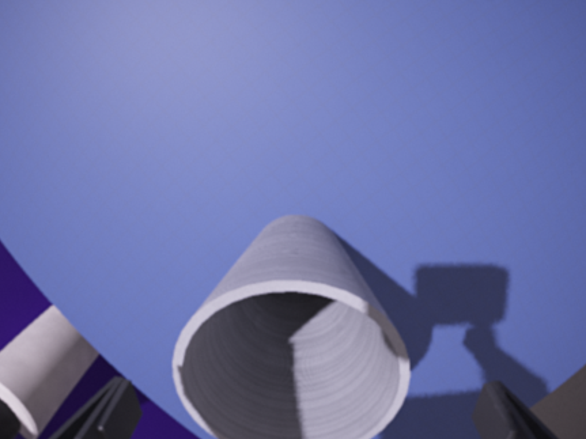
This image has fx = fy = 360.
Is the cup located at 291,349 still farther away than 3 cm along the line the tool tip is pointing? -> Yep.
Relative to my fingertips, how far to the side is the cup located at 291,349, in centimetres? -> left by 0.8
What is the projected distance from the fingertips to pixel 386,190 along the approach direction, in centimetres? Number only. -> 13.6
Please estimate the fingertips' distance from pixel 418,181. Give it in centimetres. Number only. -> 15.3
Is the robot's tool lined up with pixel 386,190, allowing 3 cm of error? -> Nope.
